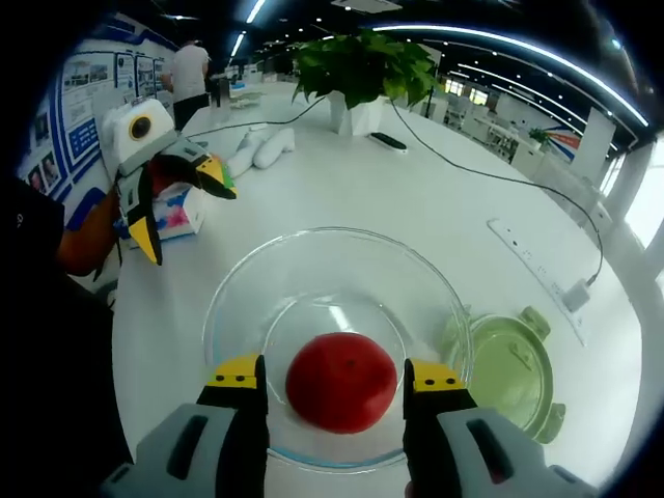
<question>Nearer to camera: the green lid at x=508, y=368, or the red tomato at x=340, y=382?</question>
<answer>the red tomato</answer>
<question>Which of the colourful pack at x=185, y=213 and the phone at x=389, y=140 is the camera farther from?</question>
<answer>the phone</answer>
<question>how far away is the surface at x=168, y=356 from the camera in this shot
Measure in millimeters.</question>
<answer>roughly 138mm</answer>
